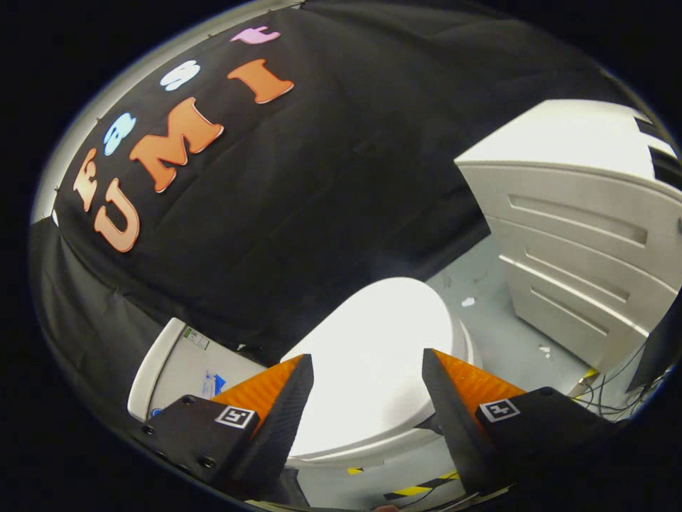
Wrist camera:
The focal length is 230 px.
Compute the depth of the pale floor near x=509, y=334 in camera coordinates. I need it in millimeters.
About 542 mm.
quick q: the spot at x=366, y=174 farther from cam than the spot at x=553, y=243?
Yes.
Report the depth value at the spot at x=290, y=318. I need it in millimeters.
About 1152 mm.
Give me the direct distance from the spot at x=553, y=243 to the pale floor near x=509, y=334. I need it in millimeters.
About 463 mm.
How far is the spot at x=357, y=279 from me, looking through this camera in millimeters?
About 1118 mm.
